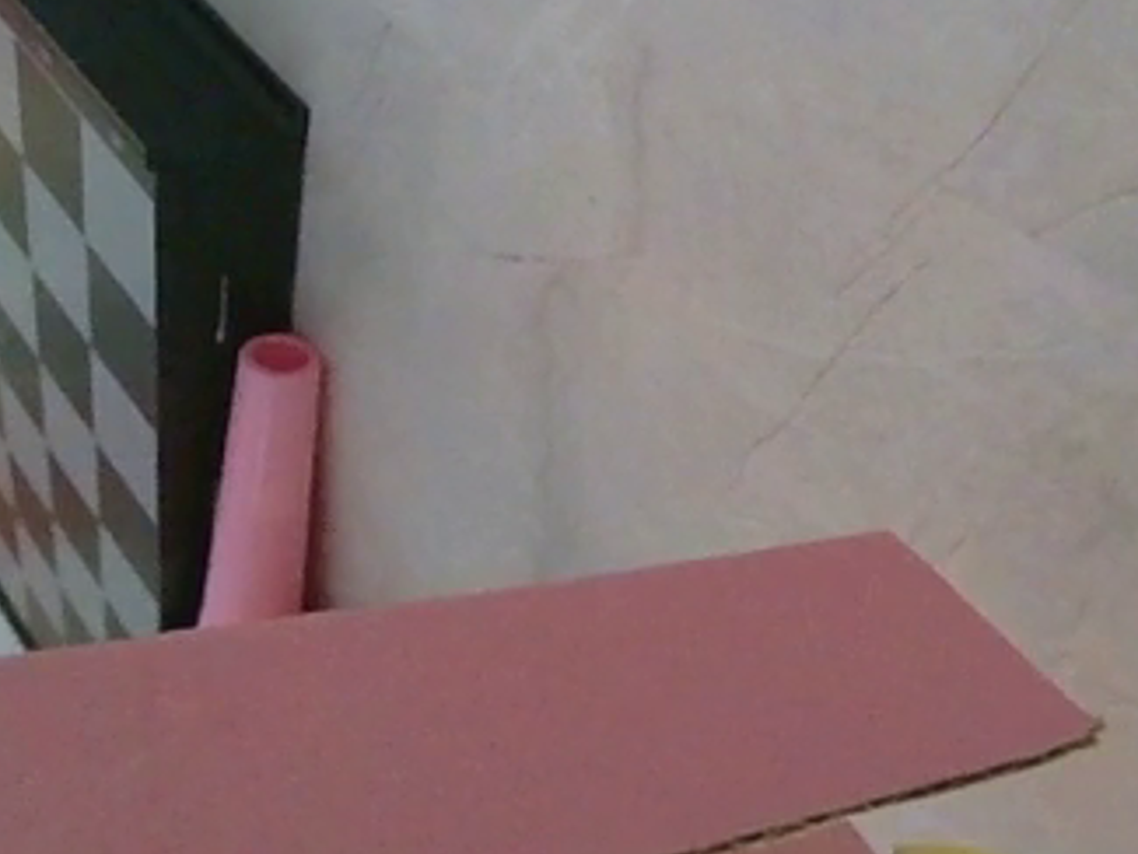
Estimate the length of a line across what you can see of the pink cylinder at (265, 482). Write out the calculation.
True size ~ 2.6 cm
Edges: (222, 477), (315, 489)
Size in pixels = sqrt((315 - 222)**2 + (489 - 477)**2) = 94 px
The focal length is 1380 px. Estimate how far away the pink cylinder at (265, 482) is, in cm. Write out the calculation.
Depth = focal length * true size / size in pixels = 1380 * 2.6 / 94 = 38.2 cm
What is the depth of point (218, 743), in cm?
7.8
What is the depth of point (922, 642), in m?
0.094
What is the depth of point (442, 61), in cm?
29.2
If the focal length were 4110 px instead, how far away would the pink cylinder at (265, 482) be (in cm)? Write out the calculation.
Depth = focal length * true size / size in pixels = 4110 * 2.6 / 94 = 113.7 cm
